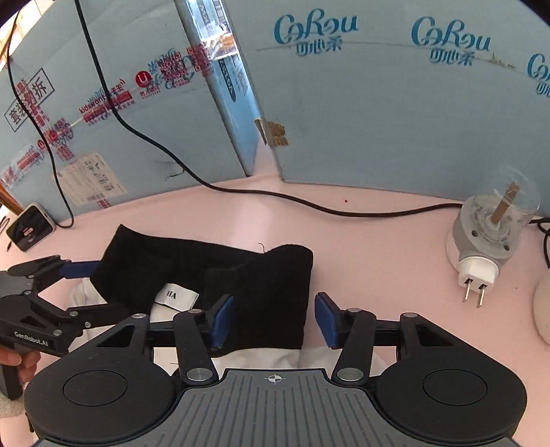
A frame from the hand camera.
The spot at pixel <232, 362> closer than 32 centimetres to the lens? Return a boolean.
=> true
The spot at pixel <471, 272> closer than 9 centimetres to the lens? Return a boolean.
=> false
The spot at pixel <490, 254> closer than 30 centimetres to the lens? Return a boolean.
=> true
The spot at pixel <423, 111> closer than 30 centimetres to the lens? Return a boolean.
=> true
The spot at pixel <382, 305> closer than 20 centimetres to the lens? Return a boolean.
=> true
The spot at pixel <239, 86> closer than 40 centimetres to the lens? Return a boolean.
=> true
